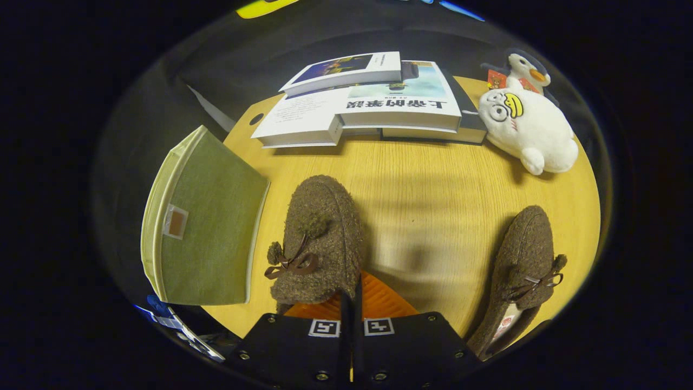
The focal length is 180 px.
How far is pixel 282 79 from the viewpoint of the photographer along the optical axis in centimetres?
45.2

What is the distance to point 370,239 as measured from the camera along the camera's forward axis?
21.6 cm

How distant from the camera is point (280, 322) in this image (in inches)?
2.39

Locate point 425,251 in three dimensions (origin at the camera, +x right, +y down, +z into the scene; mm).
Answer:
(87, 67, 189)

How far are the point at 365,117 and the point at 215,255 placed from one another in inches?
11.99

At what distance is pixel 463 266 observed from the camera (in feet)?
0.543

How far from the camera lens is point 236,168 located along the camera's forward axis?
224 millimetres

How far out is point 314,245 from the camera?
123mm

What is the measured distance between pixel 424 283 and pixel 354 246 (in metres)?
0.120

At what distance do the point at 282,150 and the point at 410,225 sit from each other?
0.962ft

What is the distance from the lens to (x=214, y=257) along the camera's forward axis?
0.182 m

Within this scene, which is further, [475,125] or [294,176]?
[294,176]

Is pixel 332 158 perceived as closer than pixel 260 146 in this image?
Yes

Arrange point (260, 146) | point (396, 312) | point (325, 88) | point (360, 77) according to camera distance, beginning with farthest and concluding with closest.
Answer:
point (260, 146), point (325, 88), point (360, 77), point (396, 312)

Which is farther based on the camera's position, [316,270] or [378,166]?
[378,166]

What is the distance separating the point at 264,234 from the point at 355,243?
0.685ft

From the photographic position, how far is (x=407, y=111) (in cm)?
18.5

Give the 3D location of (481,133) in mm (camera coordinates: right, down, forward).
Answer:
(186, -113, 187)

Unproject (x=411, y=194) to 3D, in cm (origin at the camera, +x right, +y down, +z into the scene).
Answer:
(7.7, -1.1, 22.3)

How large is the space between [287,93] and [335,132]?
189 millimetres

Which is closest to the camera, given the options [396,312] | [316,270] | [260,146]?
[396,312]

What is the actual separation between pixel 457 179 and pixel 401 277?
0.162 meters

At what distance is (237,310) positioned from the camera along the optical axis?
230 mm
